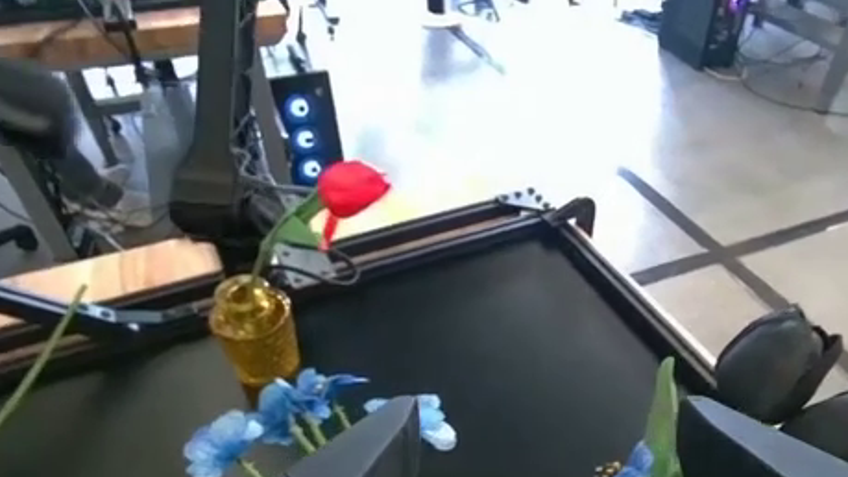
(1) can u tell if the dark-headed bloom at pixel 787,365 is left or right of gripper
Solution: right
(2) How far does the TCP still need to travel forward to reach the level of the dark-headed bloom at pixel 787,365?
Solution: Something like 10.3 cm.
